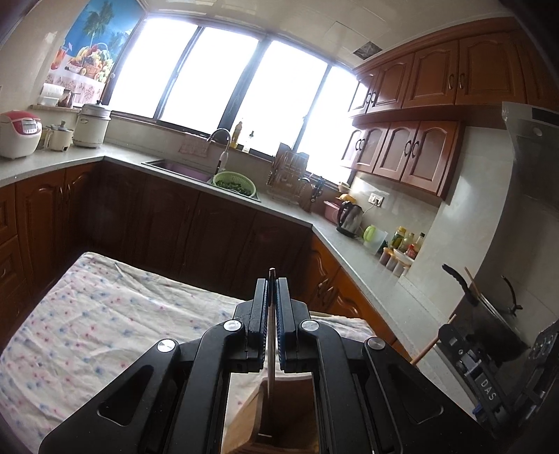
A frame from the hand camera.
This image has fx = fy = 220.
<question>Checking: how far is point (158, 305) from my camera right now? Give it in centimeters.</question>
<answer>About 35.8cm.</answer>
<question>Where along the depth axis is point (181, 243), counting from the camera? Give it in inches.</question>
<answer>Approximately 50.5in.</answer>
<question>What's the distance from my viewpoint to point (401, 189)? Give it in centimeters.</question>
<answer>About 123.6cm.</answer>
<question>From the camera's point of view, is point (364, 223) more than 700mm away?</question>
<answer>yes</answer>
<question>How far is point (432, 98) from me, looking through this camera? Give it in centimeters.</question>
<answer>I'd estimate 70.3cm.</answer>
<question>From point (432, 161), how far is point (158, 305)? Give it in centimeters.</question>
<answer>Looks like 123.6cm.</answer>
